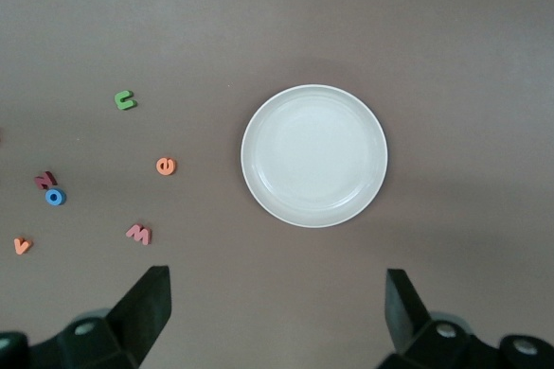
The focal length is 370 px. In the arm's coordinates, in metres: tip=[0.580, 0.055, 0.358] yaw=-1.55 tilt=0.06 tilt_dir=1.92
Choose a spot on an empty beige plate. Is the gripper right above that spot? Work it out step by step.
Empty beige plate: at (314, 154)
Spot straight below the gripper: (309, 151)
Error right in the picture: about 0.008 m
Error up in the picture: about -0.005 m
Picture right, in the arm's axes = (cos(yaw), sin(yaw)) = (cos(-1.55), sin(-1.55)) = (0.021, -1.000)
Picture up, in the arm's axes = (-sin(yaw), cos(yaw)) = (1.000, 0.021)
Move = error right * picture right + error up * picture up = 0.008 * (0.021, -1.000) + (-0.005) * (1.000, 0.021) = (-0.005, -0.008) m
Goal = tip + move = (0.580, 0.055) + (-0.005, -0.008) = (0.575, 0.047) m
Length of the move = sqrt((-0.005)^2 + (-0.008)^2) = 0.009 m
Lined up (within 0.02 m)? 0.009 < 0.02, so yes
